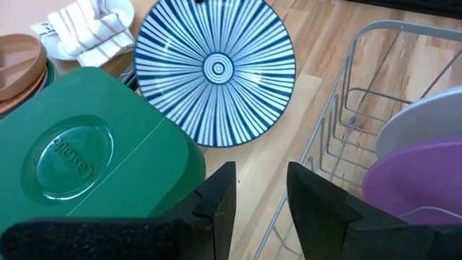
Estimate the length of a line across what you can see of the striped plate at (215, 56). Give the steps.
Physical size ~ 21.1 cm
Edges: (136, 73), (294, 73)
Size in the image = 294 - 136 = 158 px
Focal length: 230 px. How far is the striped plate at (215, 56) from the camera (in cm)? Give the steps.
Depth = focal length * physical size / size in the image = 230 * 21.1 / 158 = 30.7 cm
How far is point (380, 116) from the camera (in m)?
0.36
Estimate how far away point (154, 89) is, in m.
0.30
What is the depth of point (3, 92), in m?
0.39
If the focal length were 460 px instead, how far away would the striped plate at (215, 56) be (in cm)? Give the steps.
Depth = focal length * physical size / size in the image = 460 * 21.1 / 158 = 61.4 cm
